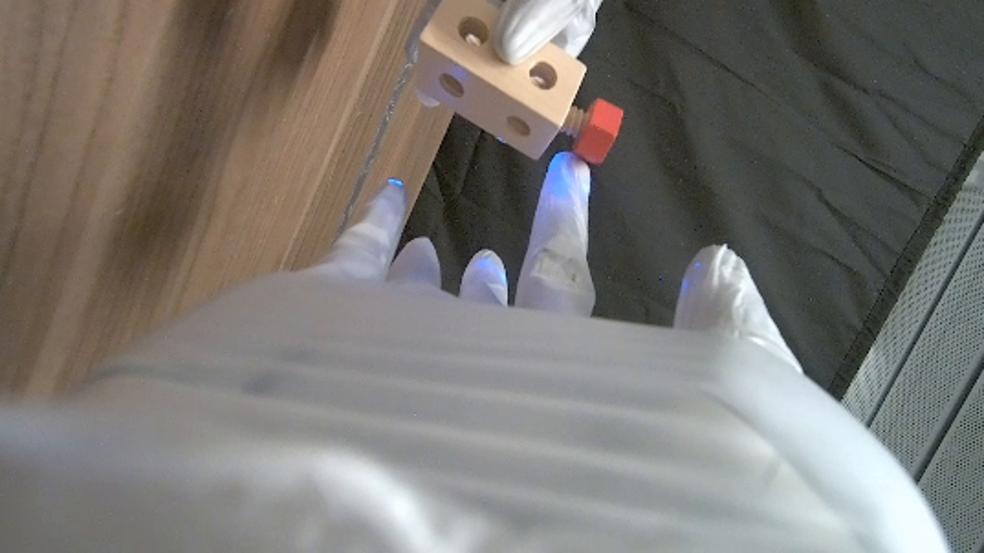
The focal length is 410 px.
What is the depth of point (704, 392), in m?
0.061
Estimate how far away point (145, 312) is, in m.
0.232
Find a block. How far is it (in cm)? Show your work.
Position in the image: (512, 97)
Edges: (426, 29), (565, 118)
Apparent size = √((565 - 426)² + (118 - 29)²) = 165 px
Physical size ≈ 6.0 cm
Distance from the camera = focal length · physical size / apparent size = 410 · 6.0 / 165 = 14.9 cm
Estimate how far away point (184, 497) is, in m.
0.048
